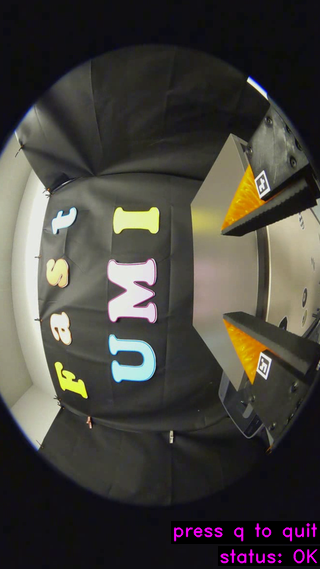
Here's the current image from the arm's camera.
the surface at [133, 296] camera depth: 831 mm
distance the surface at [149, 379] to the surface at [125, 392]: 221 mm
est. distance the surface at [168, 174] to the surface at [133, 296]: 731 mm
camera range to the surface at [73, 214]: 787 mm
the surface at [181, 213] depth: 795 mm
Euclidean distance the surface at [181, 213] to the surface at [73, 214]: 758 mm
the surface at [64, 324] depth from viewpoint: 834 mm
